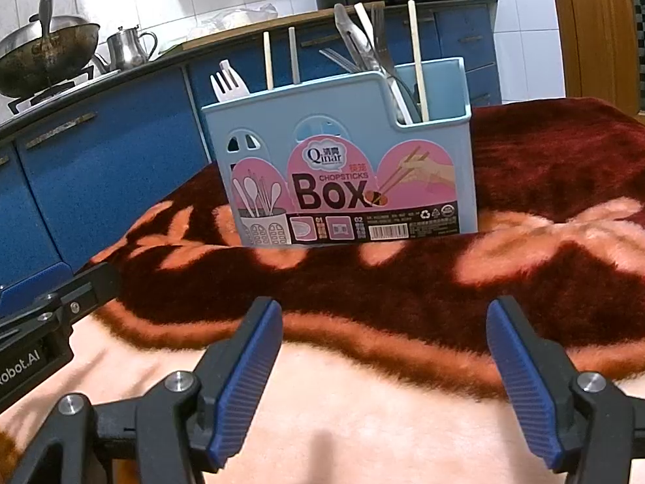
deeper of the light blue utensil box at (x=321, y=158) and the white plastic fork at (x=226, y=84) - the white plastic fork
estimated width of the light blue utensil box at (x=321, y=158) - 0.112 m
